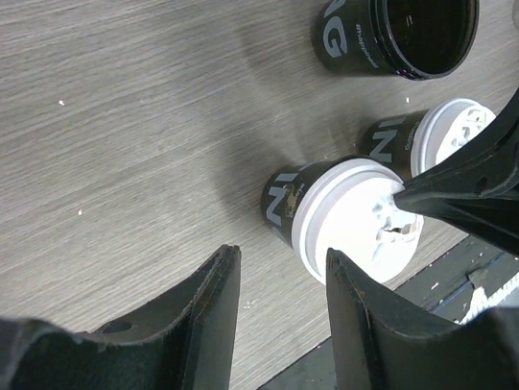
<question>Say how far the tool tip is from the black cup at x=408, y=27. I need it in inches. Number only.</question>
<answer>9.7</answer>
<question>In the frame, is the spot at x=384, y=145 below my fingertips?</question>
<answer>no</answer>
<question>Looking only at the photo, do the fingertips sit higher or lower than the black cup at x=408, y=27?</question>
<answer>lower</answer>
